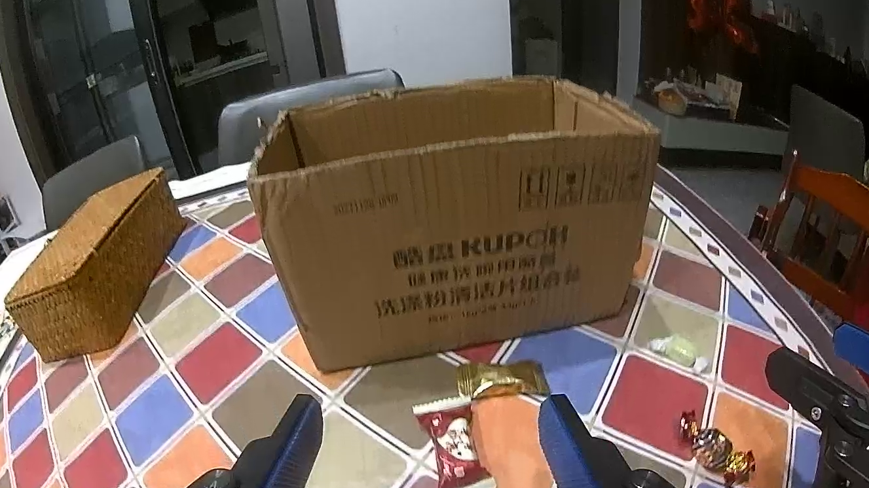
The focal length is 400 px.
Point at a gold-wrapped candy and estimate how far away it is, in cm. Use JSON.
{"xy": [476, 379], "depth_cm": 25.0}
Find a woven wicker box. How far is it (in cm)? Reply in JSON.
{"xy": [87, 297], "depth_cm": 27.8}
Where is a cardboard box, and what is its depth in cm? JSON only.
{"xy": [440, 217], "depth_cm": 20.3}
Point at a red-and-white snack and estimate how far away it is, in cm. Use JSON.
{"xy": [465, 480], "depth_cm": 19.7}
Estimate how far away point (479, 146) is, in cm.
18.0
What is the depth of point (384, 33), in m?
1.128
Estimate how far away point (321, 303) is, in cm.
22.8
